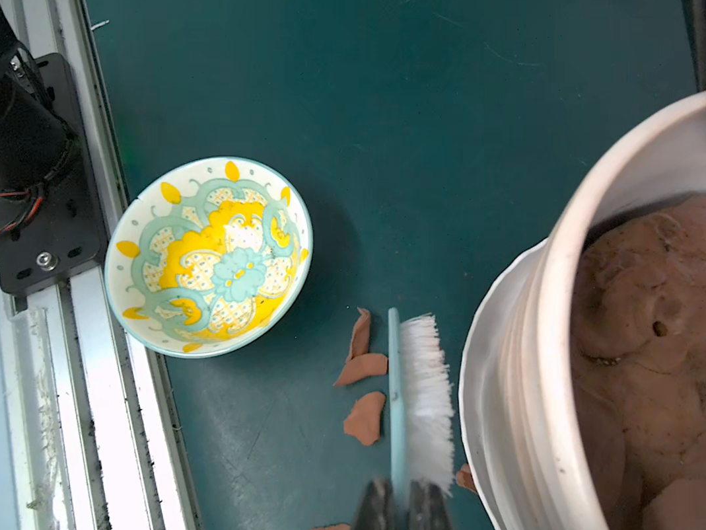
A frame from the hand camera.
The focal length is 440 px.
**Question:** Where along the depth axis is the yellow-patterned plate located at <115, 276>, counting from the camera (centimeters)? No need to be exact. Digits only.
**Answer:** 30

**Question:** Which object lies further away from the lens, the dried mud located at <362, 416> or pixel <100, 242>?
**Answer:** pixel <100, 242>

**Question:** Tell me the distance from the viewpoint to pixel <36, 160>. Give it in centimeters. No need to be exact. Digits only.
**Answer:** 35

